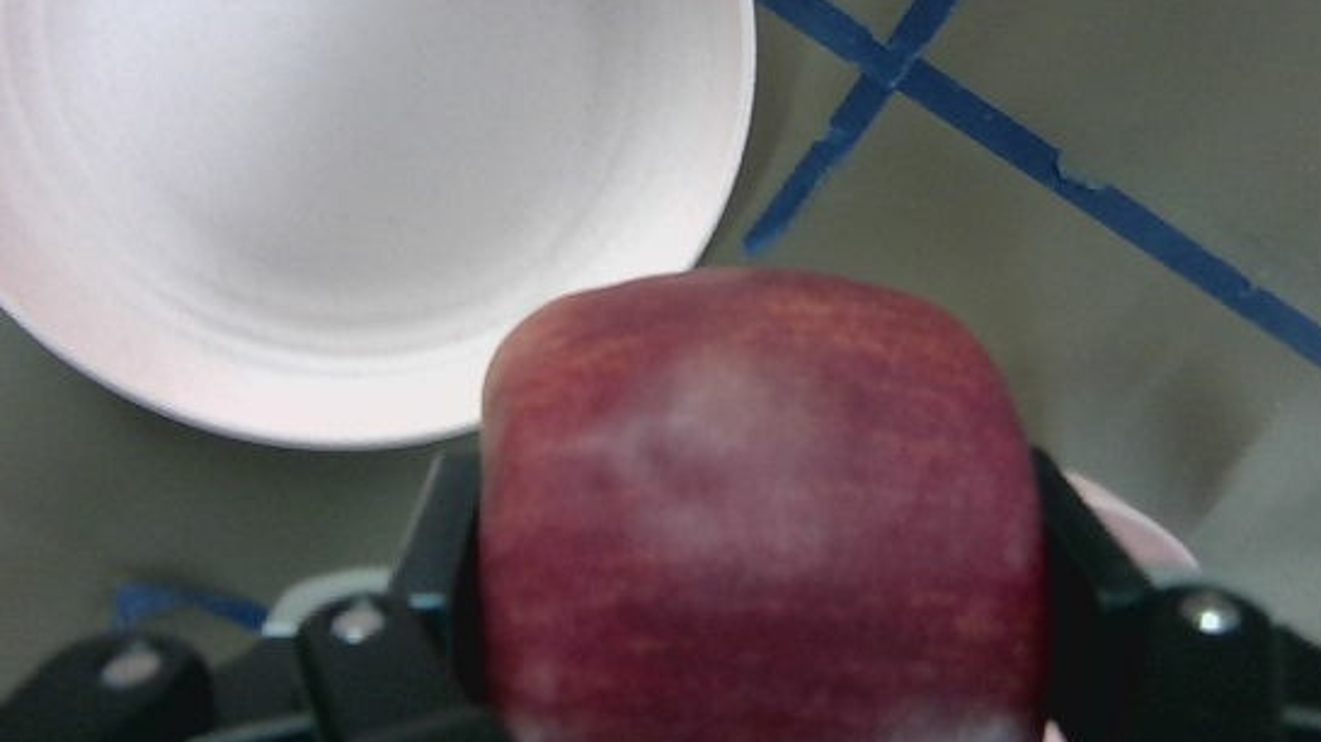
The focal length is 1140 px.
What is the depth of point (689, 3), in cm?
26.9
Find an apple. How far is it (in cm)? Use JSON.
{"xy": [762, 541], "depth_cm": 12.3}
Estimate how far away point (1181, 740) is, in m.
0.083
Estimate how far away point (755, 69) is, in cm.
29.2
